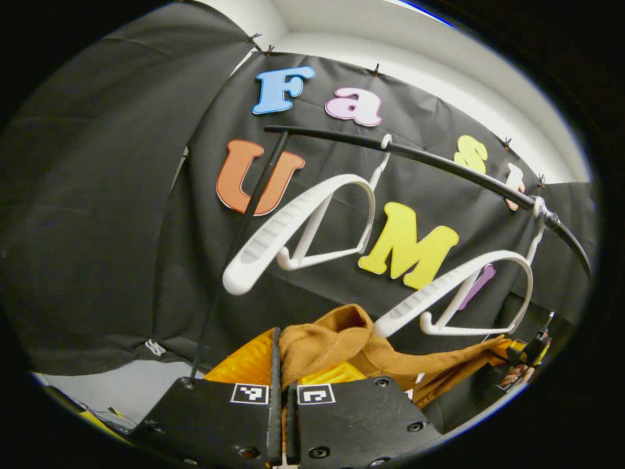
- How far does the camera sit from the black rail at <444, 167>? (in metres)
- About 0.19 metres
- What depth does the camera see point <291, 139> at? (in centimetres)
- About 68 centimetres
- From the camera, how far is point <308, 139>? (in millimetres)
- About 675 millimetres
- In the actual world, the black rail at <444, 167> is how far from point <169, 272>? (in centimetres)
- About 94 centimetres
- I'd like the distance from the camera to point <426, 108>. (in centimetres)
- About 62 centimetres
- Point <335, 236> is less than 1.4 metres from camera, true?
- Yes
